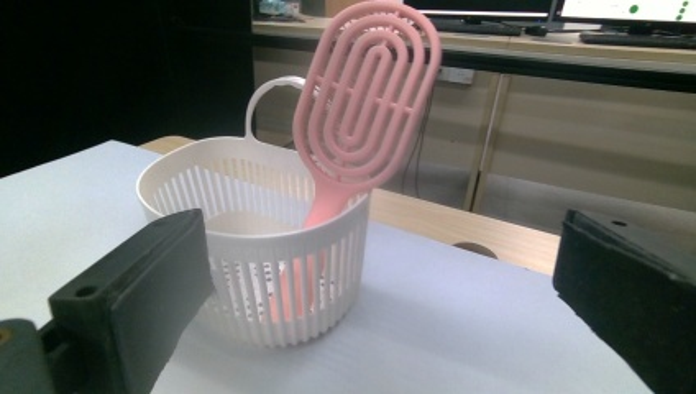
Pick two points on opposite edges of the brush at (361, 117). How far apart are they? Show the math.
Actual size ≈ 7.2 cm
Edges: (301, 97), (413, 135)
Size in pixels = √((413 − 301)² + (135 − 97)²) = 118 px
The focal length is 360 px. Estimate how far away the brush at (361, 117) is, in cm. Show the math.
Depth = focal length × actual size ÷ size in pixels = 360 × 7.2 ÷ 118 = 22.0 cm
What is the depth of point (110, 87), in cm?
133.8
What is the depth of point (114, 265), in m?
0.06
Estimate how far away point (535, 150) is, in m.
1.29
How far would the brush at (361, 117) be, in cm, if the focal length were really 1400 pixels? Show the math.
Depth = focal length × actual size ÷ size in pixels = 1400 × 7.2 ÷ 118 = 85.4 cm
